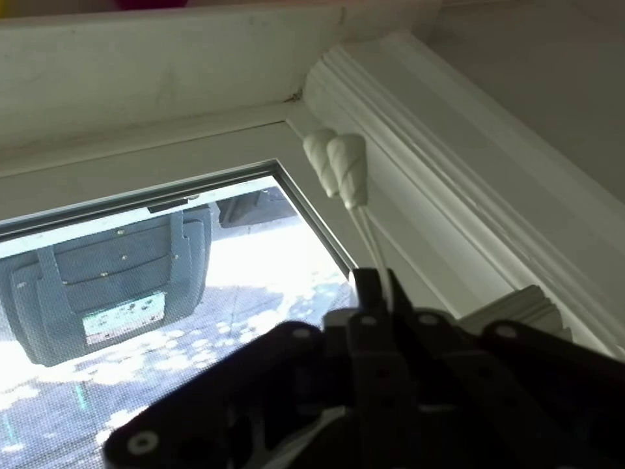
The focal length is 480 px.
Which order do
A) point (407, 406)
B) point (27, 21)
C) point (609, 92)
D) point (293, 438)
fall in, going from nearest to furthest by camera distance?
1. point (407, 406)
2. point (293, 438)
3. point (27, 21)
4. point (609, 92)

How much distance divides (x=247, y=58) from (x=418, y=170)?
15.5cm

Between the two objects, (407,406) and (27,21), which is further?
(27,21)

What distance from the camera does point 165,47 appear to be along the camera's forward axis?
0.32m

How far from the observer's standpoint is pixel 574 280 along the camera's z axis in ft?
0.92

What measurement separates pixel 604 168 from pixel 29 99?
438 millimetres

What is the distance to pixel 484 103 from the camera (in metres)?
0.38

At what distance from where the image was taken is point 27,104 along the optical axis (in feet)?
0.98

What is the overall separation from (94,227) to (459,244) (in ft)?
0.83

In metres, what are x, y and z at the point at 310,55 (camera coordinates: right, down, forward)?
(-0.002, -0.148, 0.397)

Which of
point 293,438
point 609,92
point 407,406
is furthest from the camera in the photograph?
point 609,92

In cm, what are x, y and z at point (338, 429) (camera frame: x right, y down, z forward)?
(0.5, 3.7, 9.1)

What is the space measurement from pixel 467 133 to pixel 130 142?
24.6 centimetres

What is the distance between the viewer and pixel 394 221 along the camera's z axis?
13.69 inches

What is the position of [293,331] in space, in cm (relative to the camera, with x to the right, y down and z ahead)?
(-0.5, 2.4, 11.9)

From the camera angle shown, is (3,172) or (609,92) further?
(609,92)

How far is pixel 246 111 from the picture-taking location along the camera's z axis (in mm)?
397

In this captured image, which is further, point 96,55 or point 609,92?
point 609,92

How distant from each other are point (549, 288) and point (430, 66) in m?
0.21

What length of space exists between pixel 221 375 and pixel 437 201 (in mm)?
252

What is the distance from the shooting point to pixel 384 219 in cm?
35.0

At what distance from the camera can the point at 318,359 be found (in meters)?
0.12

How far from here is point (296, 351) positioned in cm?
11.2
